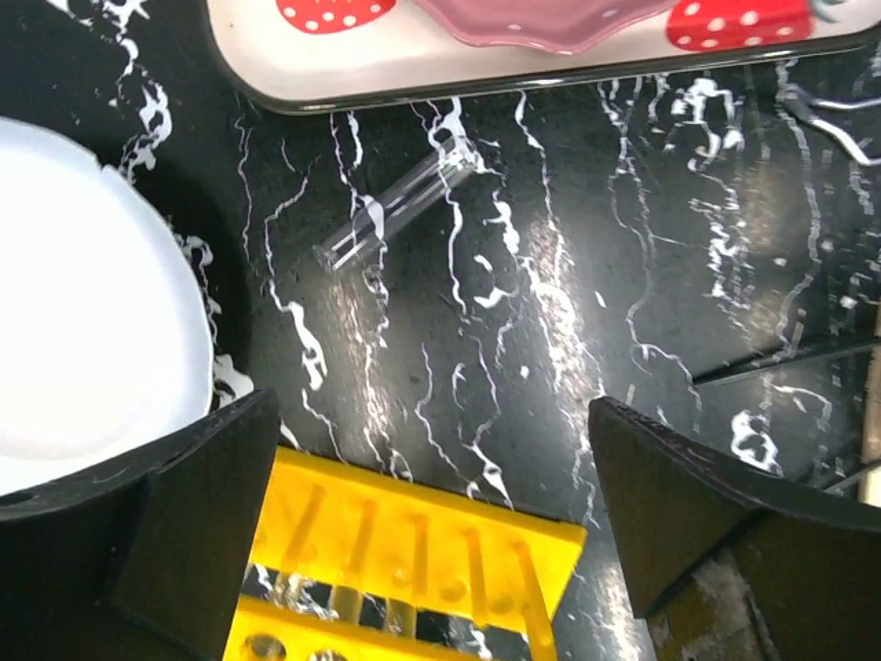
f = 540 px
* **the yellow rack at pixel x=353, y=529 lateral offset from the jaws:** 5 cm to the left
* **gripper approach offset of the yellow rack at pixel x=353, y=529:** 3 cm
